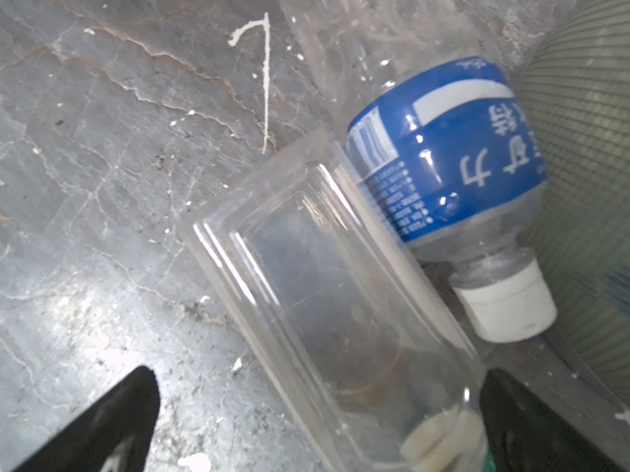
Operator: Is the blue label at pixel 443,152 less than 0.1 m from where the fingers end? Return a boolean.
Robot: True
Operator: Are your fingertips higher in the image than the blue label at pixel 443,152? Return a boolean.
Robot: False
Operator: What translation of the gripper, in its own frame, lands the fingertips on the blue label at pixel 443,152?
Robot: Right by 0.039 m / up by 0.051 m / forward by 0.036 m
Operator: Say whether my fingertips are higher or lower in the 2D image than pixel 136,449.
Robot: Higher
